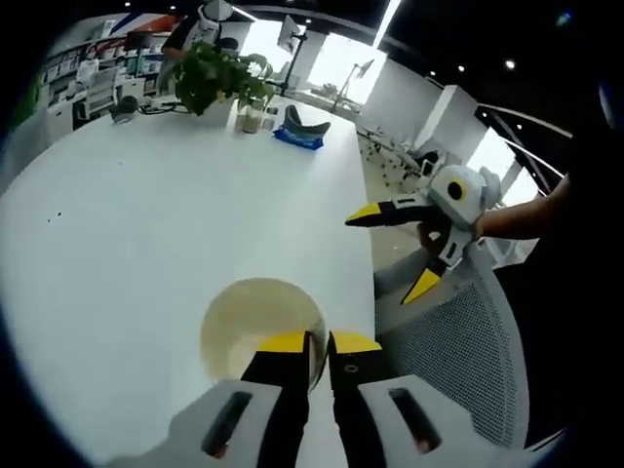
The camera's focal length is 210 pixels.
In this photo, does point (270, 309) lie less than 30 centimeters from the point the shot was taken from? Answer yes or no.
Yes
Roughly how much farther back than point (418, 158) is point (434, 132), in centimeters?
Approx. 98.9 centimeters
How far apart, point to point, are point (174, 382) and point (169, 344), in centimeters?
Approx. 4.3 centimeters
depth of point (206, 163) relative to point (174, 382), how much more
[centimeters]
Approx. 28.0 centimeters
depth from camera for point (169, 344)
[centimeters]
Approx. 15.3 centimeters
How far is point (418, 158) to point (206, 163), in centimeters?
Approx. 324.3 centimeters
